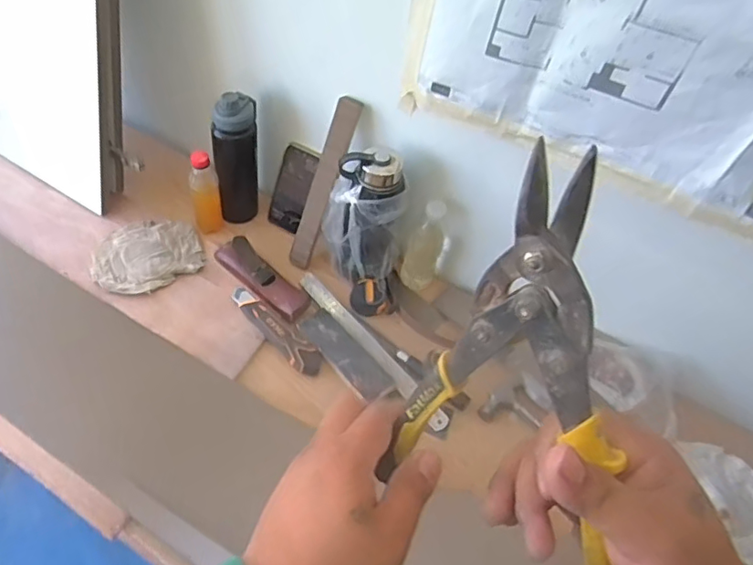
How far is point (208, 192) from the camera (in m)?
0.974
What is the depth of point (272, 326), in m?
0.897
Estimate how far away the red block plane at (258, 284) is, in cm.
95.1
